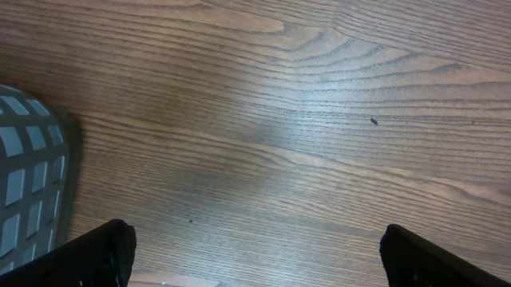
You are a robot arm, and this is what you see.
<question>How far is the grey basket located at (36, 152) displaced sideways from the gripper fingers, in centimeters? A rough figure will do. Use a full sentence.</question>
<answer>The left-right offset of the grey basket located at (36, 152) with respect to the end effector is 16 centimeters left.</answer>
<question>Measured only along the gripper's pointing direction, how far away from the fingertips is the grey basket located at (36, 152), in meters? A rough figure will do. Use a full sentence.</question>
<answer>Depth-wise, along the approach, the grey basket located at (36, 152) lies in front of the fingers by 0.09 meters.</answer>
